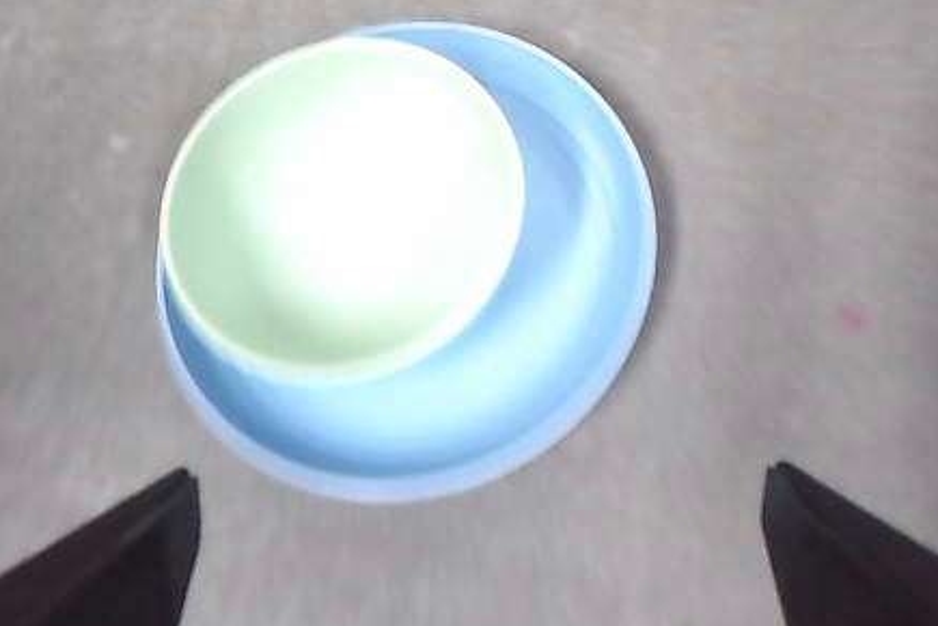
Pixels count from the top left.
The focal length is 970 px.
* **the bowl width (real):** 14 cm
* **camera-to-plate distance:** 39 cm
